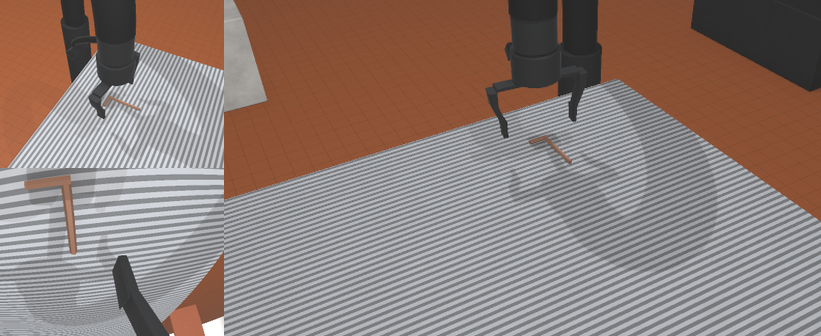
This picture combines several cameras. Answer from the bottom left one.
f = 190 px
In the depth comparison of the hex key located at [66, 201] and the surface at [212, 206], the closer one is the hex key located at [66, 201].
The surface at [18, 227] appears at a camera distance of 152 mm.
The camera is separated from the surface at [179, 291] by 355 mm.
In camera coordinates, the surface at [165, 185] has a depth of 154 mm.
